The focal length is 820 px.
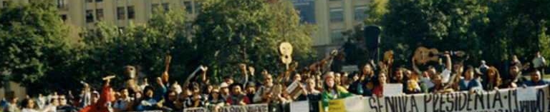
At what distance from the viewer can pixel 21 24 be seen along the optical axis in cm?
6289

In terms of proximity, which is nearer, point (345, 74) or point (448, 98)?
point (448, 98)

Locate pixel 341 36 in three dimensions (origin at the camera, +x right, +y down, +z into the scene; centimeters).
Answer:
(635, -183, 7773)

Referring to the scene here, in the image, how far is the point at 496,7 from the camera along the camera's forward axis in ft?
185

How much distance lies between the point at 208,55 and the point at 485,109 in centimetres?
4619

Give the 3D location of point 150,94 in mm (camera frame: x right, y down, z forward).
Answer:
(-1993, 617, 13171)

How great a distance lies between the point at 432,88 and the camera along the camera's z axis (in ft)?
44.5

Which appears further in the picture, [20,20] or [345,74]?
[20,20]

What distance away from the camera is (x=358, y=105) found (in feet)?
38.4

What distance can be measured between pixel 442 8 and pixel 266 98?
45.9 m

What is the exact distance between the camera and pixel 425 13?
182 ft

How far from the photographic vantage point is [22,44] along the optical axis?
6216 centimetres

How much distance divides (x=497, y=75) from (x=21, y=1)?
56821mm

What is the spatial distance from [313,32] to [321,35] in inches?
70.4

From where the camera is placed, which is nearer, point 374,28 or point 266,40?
point 374,28

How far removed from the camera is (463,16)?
5603 cm

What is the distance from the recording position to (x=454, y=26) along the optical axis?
55.5m

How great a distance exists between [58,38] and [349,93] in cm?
5549

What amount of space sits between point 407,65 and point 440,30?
12.3 feet

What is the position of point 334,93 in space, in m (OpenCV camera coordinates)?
(0.88, 0.55, 12.05)

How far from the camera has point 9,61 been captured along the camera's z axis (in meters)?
62.1

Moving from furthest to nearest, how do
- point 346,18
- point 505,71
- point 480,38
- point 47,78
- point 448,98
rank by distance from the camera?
point 346,18
point 47,78
point 480,38
point 505,71
point 448,98

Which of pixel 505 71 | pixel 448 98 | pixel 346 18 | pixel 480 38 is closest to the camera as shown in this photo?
pixel 448 98
